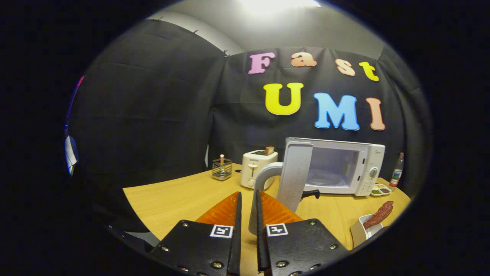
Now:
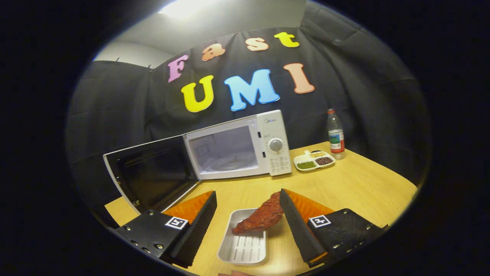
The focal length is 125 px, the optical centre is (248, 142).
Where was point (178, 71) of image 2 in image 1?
[261, 66]
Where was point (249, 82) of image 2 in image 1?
[337, 104]
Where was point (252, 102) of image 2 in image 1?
[336, 125]
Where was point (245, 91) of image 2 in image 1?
[332, 111]
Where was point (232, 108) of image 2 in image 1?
[317, 124]
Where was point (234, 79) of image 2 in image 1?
[324, 96]
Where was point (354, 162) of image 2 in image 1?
[400, 195]
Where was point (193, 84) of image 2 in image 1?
[280, 86]
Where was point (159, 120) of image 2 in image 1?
[227, 108]
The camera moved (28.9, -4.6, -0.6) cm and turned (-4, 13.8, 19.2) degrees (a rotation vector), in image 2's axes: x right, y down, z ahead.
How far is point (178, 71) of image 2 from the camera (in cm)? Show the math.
Same point in image 1: (261, 66)
Lens distortion: too large to triangulate
Depth ≈ 84.9 cm
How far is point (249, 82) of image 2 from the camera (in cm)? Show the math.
Same point in image 1: (337, 104)
Lens distortion: too large to triangulate
Depth ≈ 75.6 cm
